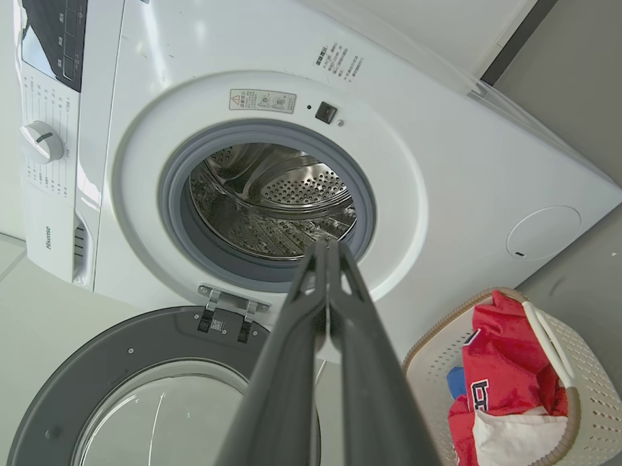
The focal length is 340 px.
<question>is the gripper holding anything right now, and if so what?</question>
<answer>nothing, it's empty</answer>
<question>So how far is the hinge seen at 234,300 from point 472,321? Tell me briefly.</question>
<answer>roughly 43.4 cm</answer>
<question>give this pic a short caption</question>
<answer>open washing machine beside a laundry basket</answer>
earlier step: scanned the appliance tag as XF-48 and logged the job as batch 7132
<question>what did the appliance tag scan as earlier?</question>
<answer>XF-48</answer>
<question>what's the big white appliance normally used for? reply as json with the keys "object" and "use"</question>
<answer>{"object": "washing machine", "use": "washing clothes"}</answer>
